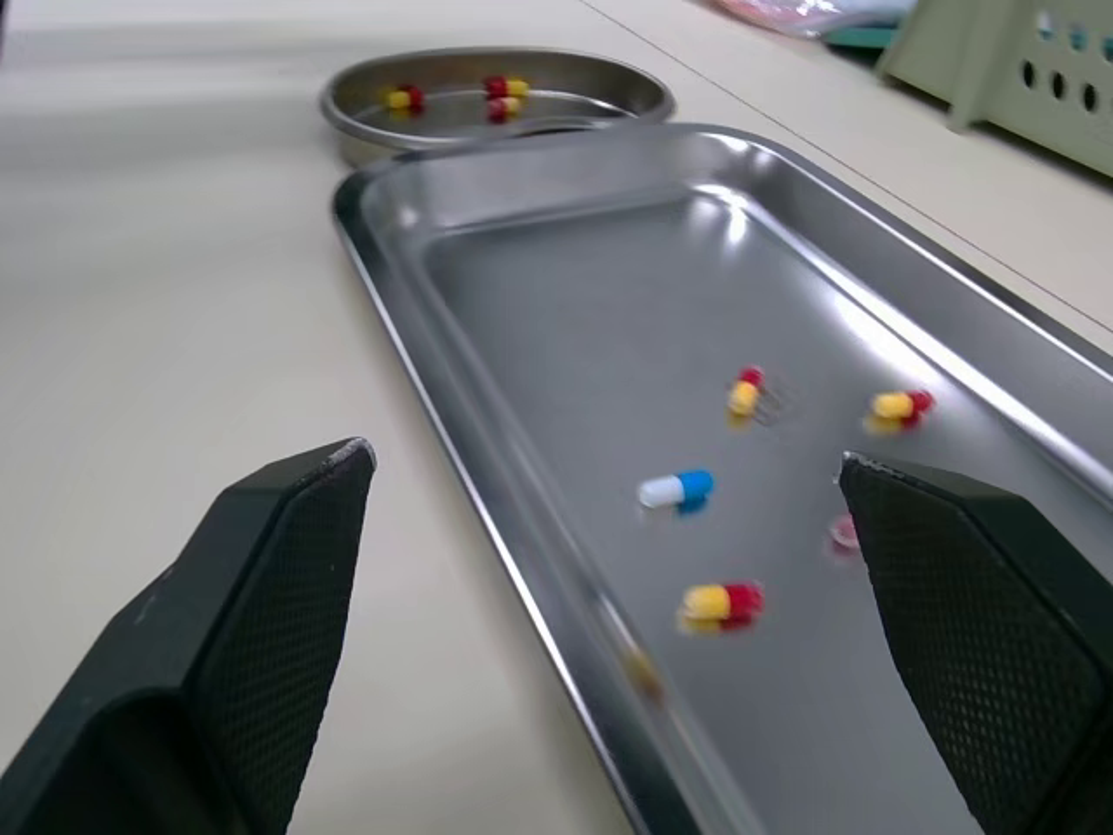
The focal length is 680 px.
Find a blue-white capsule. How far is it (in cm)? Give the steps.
Position in the image: (682, 487)
Endpoints: (638, 494), (712, 484)
Span in pixels = √((712 − 638)² + (494 − 484)²) = 75 px
Actual span ≈ 2.1 cm
Depth = focal length × actual span ÷ span in pixels = 680 × 2.1 ÷ 75 = 19.0 cm
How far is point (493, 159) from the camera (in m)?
0.28
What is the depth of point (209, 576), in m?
0.06
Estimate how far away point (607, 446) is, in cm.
20.3
